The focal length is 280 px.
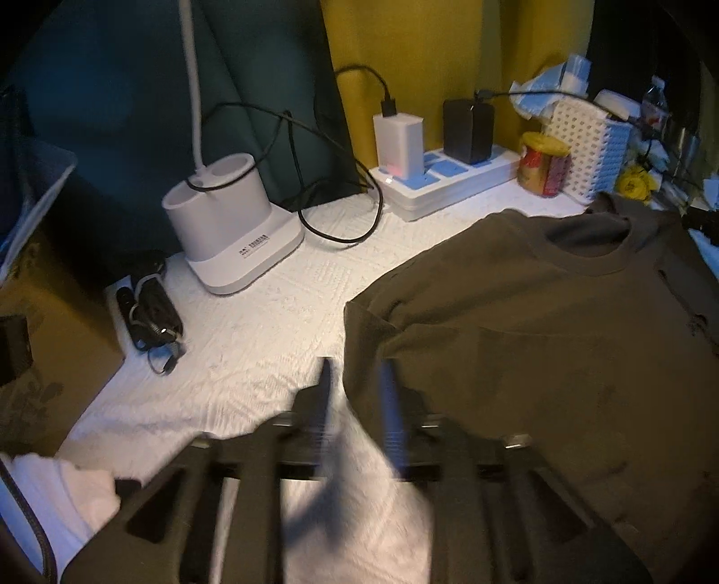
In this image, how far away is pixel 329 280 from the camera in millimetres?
203

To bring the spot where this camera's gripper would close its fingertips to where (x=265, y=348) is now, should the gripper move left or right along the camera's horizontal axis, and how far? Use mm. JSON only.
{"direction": "left", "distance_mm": 59}

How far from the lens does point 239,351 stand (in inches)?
6.71

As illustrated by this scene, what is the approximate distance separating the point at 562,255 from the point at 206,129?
306 millimetres

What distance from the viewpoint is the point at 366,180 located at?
0.846 ft

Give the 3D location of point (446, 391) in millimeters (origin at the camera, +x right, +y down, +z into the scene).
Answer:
(47, 50, 135)

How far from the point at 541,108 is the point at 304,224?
29.1cm

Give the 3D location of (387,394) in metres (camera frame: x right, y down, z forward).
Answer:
(0.011, 0.035, 0.096)

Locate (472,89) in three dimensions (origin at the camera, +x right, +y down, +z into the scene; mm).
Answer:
(121, -220, 212)

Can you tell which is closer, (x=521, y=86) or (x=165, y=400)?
(x=165, y=400)

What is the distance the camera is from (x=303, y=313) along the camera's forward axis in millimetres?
185

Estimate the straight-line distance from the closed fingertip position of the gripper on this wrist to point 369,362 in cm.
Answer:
2.2

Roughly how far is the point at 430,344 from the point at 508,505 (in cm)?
10.8

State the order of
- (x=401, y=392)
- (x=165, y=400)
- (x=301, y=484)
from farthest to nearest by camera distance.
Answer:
1. (x=165, y=400)
2. (x=301, y=484)
3. (x=401, y=392)

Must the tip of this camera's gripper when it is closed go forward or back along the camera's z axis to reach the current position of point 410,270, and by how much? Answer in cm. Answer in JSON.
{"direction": "forward", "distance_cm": 5.5}

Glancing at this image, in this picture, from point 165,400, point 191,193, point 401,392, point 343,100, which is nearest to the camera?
point 401,392

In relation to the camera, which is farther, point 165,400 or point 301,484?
point 165,400

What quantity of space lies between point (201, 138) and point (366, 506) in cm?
27.9

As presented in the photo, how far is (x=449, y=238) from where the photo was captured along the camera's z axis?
0.213 meters

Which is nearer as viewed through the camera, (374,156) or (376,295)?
(376,295)

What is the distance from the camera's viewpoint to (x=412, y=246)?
217mm

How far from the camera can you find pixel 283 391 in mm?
151

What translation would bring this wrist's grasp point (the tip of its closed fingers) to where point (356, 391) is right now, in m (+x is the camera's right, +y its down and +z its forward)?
(0.000, 0.015, 0.011)

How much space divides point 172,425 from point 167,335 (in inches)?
2.36

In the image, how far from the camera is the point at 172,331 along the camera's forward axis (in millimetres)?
155

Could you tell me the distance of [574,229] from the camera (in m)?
0.179

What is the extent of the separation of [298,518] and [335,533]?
0.067 feet
